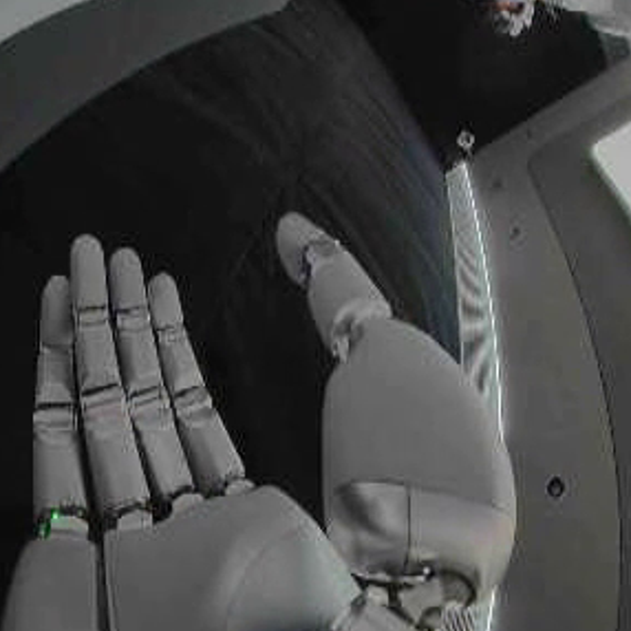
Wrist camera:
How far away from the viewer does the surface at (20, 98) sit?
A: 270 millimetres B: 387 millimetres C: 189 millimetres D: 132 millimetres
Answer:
D
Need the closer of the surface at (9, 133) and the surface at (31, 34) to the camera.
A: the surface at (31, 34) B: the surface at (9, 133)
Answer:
A
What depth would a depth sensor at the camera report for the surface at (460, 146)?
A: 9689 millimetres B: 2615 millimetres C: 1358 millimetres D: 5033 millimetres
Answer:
B
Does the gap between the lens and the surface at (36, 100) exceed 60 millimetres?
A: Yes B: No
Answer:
A
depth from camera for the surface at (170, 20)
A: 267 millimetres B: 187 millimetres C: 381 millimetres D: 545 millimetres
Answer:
A
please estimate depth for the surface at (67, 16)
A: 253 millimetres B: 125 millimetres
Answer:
B
